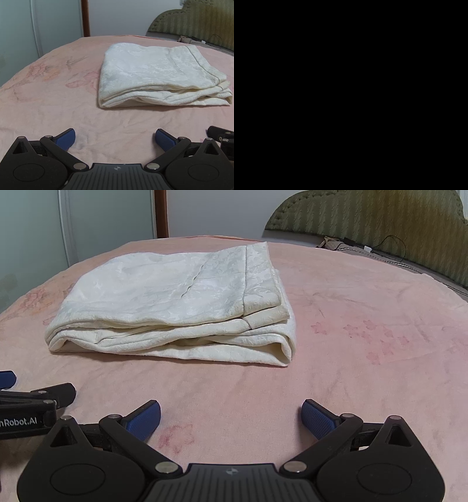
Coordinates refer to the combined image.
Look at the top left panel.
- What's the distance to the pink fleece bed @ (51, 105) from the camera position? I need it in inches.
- Estimated at 7.6 inches.
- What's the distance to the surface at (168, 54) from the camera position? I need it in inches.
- Estimated at 12.0 inches.
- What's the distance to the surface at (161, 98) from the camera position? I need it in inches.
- Estimated at 6.7 inches.
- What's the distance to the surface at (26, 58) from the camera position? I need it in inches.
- Estimated at 26.1 inches.
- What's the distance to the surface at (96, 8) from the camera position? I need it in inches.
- Estimated at 50.0 inches.
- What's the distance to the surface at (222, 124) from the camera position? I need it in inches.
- Estimated at 5.7 inches.
